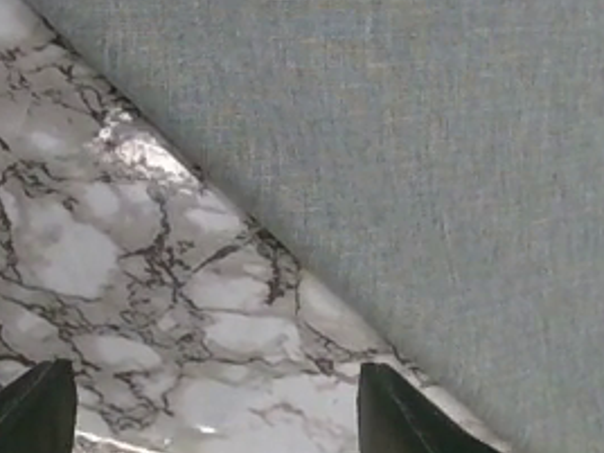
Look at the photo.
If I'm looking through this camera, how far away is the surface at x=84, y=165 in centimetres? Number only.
24.4
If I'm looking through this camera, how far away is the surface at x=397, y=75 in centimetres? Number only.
28.7
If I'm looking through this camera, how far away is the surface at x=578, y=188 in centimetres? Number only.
32.7
